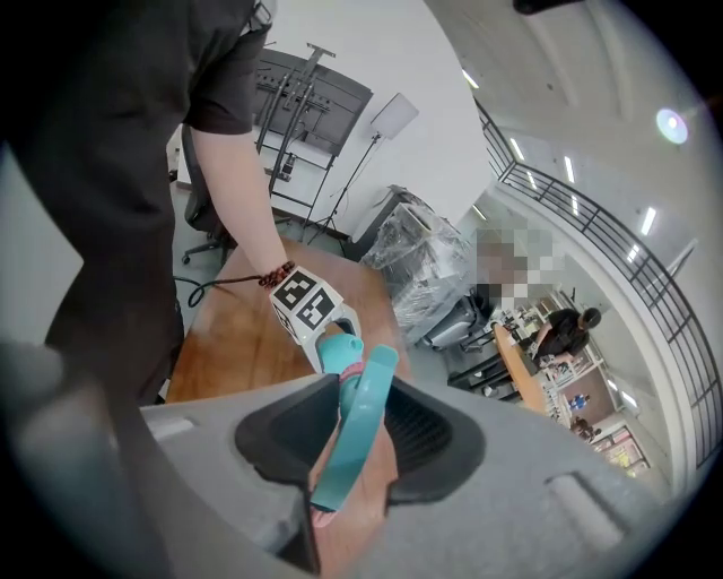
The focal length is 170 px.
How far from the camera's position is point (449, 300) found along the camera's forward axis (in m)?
1.083

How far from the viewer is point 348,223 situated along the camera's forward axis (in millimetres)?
2007

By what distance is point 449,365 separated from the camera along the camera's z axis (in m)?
1.742

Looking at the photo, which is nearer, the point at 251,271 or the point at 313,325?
the point at 313,325

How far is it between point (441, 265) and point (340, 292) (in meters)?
0.570

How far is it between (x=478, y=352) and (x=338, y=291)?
7.987 feet

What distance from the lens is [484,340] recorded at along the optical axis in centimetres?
200.1

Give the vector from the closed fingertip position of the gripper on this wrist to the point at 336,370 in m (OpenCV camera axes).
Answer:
(-0.044, 0.097, 0.197)

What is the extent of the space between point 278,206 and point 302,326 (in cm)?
195.5

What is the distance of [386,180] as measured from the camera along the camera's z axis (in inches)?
66.86

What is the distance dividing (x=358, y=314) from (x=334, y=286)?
0.128 meters

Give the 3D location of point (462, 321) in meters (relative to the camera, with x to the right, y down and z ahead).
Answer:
(0.898, 0.278, 1.407)

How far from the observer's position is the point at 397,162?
1565 millimetres

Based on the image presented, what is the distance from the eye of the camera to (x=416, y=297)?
995mm

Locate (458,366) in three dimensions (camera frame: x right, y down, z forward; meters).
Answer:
(1.149, 0.920, 1.818)

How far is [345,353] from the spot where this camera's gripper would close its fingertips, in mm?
200

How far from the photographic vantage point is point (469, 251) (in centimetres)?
84.8

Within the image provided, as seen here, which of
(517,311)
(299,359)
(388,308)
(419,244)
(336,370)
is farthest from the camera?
(517,311)

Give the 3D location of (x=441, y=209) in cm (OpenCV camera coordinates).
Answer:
(110.6, -115.4, 217.3)

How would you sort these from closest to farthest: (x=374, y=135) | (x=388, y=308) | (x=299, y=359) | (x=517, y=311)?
(x=299, y=359), (x=388, y=308), (x=374, y=135), (x=517, y=311)

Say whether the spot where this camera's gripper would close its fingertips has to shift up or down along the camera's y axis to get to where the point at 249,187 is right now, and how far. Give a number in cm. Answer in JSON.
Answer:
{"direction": "up", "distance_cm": 19.9}

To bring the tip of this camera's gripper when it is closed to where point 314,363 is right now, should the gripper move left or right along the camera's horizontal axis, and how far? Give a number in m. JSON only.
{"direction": "left", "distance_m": 0.082}

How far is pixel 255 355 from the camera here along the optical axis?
1.026 ft

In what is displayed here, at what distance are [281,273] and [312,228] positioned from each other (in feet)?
6.319

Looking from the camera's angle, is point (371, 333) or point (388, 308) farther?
point (388, 308)

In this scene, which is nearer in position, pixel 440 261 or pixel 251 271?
pixel 251 271

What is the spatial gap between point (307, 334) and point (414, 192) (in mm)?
2197
